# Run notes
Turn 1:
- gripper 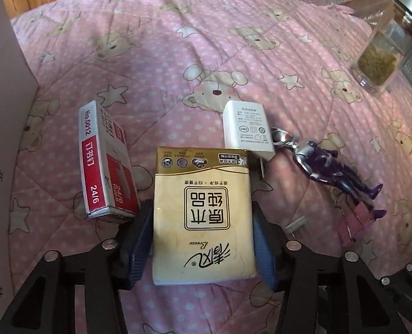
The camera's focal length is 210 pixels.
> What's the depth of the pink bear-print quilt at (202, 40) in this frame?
Approximately 198 mm
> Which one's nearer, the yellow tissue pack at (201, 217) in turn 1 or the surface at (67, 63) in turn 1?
The yellow tissue pack at (201, 217) in turn 1
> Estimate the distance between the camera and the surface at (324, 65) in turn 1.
Approximately 220 mm
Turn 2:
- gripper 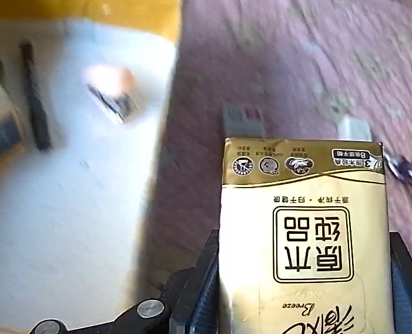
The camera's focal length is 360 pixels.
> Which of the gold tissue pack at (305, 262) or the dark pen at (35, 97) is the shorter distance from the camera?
The gold tissue pack
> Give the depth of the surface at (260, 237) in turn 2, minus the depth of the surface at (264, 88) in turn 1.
-77 mm
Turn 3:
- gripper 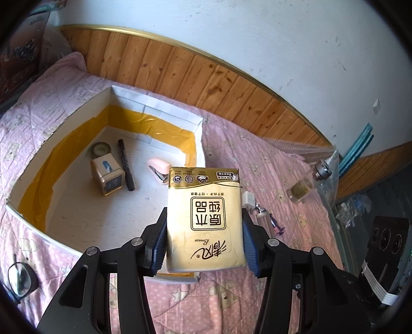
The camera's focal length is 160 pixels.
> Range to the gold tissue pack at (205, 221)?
Approximately 98 mm
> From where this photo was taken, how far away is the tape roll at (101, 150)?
Approximately 288 mm
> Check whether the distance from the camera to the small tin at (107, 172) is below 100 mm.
No
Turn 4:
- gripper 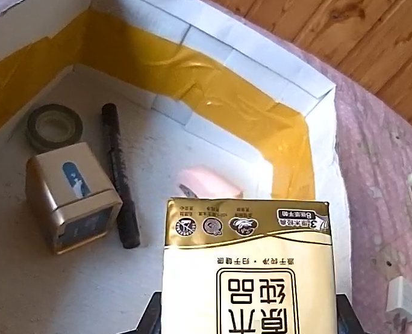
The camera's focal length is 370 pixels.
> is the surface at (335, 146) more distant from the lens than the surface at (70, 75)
No
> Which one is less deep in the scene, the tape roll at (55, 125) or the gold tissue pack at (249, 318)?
The gold tissue pack
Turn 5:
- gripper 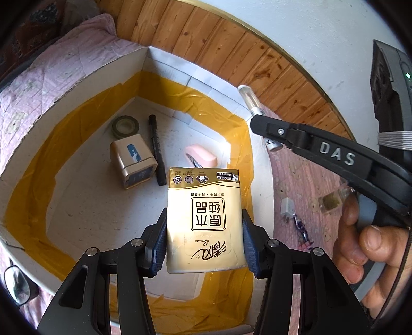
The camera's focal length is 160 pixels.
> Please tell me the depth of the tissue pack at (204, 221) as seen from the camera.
Approximately 98 mm
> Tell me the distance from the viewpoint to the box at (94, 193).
Approximately 175 mm
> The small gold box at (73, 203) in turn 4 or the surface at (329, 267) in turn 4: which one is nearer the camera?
The surface at (329, 267) in turn 4
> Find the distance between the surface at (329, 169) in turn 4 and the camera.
Approximately 235 mm
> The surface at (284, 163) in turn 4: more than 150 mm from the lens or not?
Yes
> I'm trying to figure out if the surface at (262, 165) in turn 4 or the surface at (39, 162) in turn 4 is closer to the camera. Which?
The surface at (39, 162) in turn 4
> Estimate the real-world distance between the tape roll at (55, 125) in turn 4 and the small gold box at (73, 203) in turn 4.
Approximately 105 mm
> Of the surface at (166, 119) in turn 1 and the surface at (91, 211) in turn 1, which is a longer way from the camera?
The surface at (166, 119) in turn 1
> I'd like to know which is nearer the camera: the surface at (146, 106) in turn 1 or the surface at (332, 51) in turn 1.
The surface at (146, 106) in turn 1
